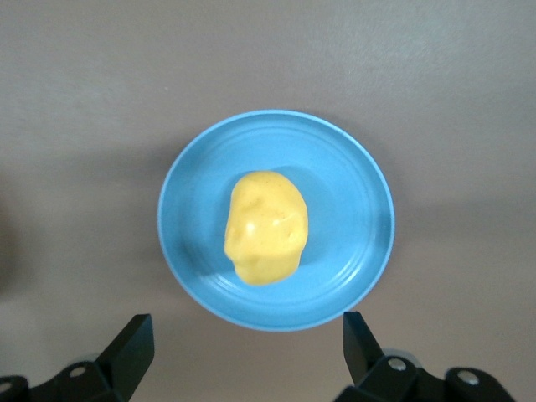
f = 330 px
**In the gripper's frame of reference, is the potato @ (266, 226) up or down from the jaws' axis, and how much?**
up 1.3 inches

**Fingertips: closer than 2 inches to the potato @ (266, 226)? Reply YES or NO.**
NO

